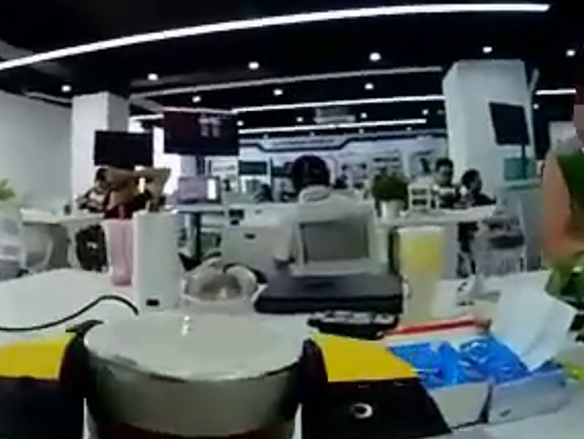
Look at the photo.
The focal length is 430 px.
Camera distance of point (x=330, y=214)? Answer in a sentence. That's 2.29 m.
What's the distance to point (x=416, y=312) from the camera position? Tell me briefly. Close to 0.77 m.
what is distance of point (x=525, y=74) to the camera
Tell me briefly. Depth: 4.97 m.
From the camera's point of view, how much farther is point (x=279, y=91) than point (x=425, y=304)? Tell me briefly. Roughly 4.74 m.
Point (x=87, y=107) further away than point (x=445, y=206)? yes
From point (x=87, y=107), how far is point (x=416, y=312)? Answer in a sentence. I get 6.09 m.
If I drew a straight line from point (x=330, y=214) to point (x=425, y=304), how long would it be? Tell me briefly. Looks like 1.54 m.
